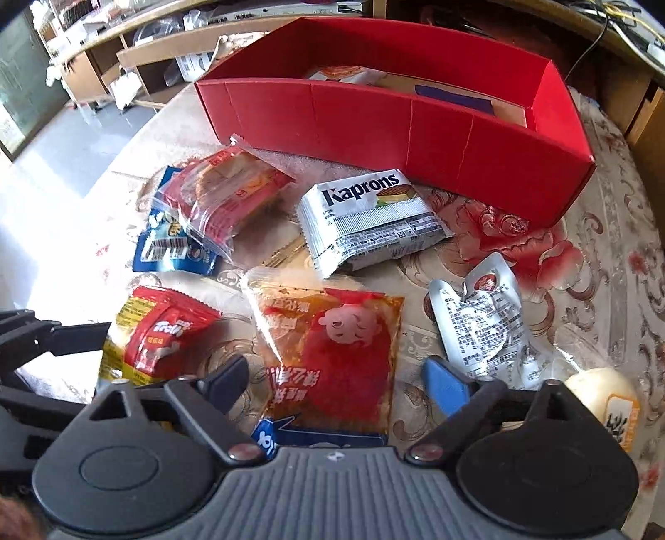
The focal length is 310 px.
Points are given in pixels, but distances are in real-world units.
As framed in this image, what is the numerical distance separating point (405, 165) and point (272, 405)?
166mm

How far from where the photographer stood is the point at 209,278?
185 mm

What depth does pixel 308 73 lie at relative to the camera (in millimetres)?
291

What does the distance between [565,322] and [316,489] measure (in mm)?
180

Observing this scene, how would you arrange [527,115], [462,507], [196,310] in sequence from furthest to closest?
[527,115] > [196,310] > [462,507]

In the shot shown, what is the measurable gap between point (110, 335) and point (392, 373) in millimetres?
164

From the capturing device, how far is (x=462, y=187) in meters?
0.187

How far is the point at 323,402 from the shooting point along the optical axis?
12.9cm

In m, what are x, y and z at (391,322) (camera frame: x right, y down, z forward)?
(0.028, 0.017, 0.151)

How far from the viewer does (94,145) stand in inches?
38.20

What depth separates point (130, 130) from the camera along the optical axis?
0.925 m

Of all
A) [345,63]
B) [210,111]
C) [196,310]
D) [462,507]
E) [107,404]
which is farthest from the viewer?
[345,63]

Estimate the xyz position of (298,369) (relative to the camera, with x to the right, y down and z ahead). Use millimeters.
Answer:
(-16, 35, 132)

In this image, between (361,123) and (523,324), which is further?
(361,123)

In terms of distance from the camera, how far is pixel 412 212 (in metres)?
0.173

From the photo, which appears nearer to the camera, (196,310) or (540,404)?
(540,404)

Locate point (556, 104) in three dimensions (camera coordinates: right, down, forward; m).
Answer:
(0.185, -0.154, 0.174)

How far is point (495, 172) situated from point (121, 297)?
0.264 meters

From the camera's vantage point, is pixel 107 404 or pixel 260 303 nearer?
pixel 107 404

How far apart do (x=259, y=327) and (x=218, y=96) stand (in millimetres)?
177

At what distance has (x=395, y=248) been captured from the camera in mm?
165

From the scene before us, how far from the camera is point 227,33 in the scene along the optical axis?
362mm

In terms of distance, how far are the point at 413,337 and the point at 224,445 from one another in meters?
0.121
